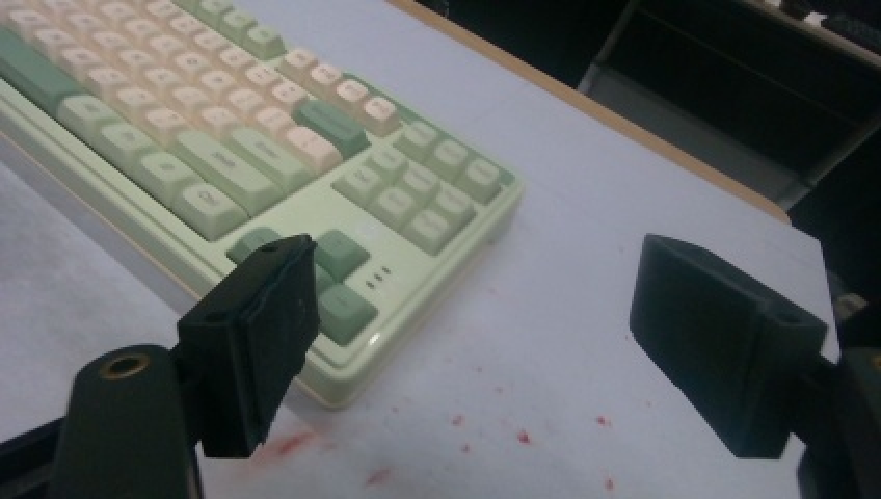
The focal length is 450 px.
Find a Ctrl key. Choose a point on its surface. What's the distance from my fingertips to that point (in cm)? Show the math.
Where the fingertips would meet: at (471, 264), depth ≈ 11.0 cm
Ctrl key: at (206, 208), depth ≈ 16.5 cm
Forward = object depth - fingertip depth = 16.5 - 11.0 = 5.5 cm
Right of the fingertips ≈ -9.3 cm
Down from the fingertips ≈ -1.9 cm
Distance = sqrt(forward^2 + right^2 + down^2) = sqrt(5.5^2 + (-9.3)^2 + (-1.9)^2) = 11.0 cm
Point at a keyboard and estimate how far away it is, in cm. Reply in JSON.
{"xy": [227, 146], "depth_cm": 19.6}
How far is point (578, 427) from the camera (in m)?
0.185
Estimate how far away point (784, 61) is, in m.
1.269
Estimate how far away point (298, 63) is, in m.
0.241
